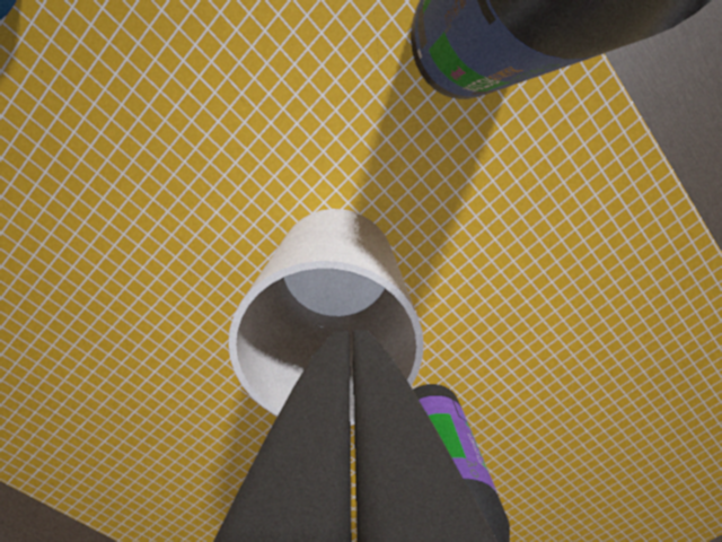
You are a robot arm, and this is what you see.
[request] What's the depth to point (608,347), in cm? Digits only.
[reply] 28.0
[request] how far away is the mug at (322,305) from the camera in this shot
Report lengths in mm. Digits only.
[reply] 255
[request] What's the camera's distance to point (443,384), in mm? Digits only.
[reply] 289
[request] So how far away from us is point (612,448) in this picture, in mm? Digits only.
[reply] 320
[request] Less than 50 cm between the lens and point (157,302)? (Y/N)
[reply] Y
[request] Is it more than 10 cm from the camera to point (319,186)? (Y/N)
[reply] Y
